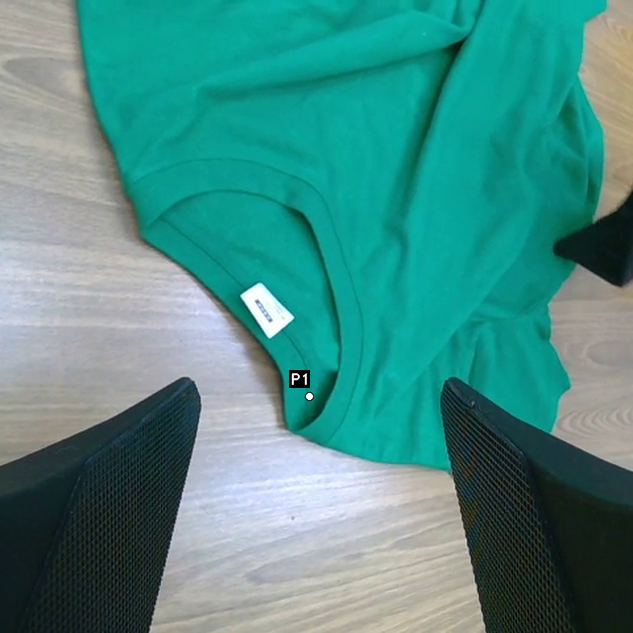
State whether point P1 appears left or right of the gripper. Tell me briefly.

Confirmed: left.

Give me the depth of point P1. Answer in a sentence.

That's 34.1 cm.

